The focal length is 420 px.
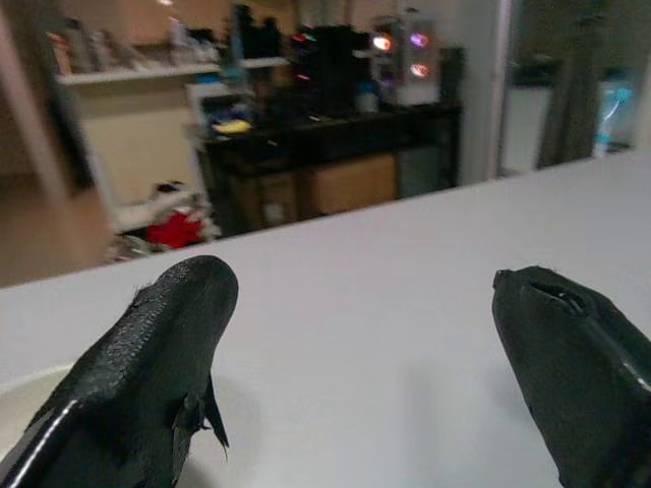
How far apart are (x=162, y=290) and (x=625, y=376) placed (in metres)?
0.077

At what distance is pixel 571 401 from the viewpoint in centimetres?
7.3

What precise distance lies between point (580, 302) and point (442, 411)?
0.261m

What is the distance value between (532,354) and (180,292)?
6.9 centimetres

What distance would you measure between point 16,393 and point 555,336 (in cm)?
30.7

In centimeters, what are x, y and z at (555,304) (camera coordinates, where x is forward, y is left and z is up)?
(7.5, -4.1, -1.1)

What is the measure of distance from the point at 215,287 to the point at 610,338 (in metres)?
0.070

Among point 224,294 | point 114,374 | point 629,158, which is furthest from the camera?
point 629,158

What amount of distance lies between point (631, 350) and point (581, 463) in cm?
2.2

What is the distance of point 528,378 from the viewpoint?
8.5cm

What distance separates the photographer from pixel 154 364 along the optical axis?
63mm

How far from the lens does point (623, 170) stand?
34.95 inches

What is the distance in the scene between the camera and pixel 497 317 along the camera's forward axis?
0.322 ft

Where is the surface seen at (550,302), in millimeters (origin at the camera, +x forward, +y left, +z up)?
(77, -41, -11)

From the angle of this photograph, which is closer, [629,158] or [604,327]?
[604,327]

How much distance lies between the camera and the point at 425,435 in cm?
28.7

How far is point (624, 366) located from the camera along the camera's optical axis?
0.207ft

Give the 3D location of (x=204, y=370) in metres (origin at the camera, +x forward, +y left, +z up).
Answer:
(0.078, 0.023, -0.024)

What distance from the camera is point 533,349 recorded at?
0.083 meters

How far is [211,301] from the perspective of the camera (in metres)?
0.080

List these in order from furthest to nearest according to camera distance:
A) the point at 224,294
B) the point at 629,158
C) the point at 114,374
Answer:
the point at 629,158 > the point at 224,294 > the point at 114,374
